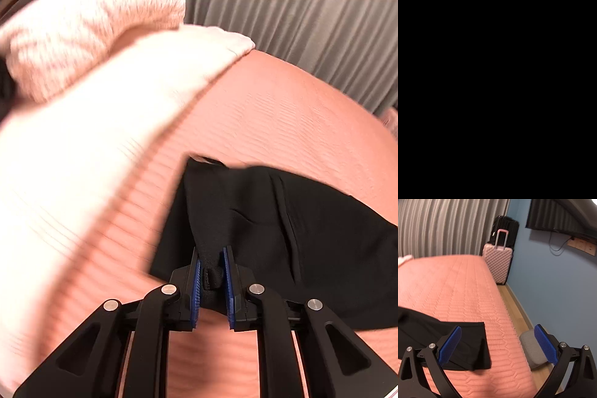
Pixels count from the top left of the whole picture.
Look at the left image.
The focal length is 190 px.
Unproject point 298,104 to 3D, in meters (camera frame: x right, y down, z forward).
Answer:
(0.293, -0.290, 0.465)

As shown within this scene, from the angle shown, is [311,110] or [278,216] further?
[311,110]

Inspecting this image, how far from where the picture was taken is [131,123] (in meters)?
0.262

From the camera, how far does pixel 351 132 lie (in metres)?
0.479

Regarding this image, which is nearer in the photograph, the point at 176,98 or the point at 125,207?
the point at 125,207

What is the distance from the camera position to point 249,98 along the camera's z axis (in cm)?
41.0

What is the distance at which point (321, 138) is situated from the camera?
15.30 inches

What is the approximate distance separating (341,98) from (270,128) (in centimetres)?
80.5

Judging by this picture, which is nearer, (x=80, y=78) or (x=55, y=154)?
(x=55, y=154)

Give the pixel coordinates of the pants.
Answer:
(320, 233)

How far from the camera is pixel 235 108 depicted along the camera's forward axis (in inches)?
14.69

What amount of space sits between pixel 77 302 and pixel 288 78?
885 mm

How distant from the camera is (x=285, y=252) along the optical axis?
187mm

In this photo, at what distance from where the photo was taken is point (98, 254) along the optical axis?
0.193m

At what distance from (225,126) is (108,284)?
313 millimetres

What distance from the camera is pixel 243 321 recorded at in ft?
0.195

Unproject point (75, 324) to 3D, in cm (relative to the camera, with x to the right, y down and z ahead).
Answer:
(-14.4, 13.9, 14.6)

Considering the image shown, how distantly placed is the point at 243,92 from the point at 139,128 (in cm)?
30.6
